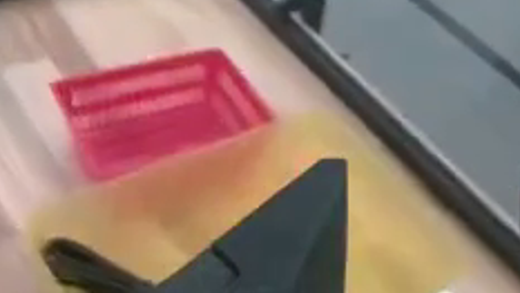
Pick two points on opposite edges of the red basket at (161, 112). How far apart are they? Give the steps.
Real span: about 15.2 cm
Edges: (71, 134), (244, 74)
Span in pixels = sqrt((244 - 71)^2 + (134 - 74)^2) = 183 px
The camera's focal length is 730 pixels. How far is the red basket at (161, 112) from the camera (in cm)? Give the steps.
Depth = focal length * real span / span in pixels = 730 * 15.2 / 183 = 60.6 cm
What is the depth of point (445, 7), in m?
2.694
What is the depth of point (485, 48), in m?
2.530
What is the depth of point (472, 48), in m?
2.512
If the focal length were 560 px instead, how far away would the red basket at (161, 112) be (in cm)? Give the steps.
Depth = focal length * real span / span in pixels = 560 * 15.2 / 183 = 46.5 cm
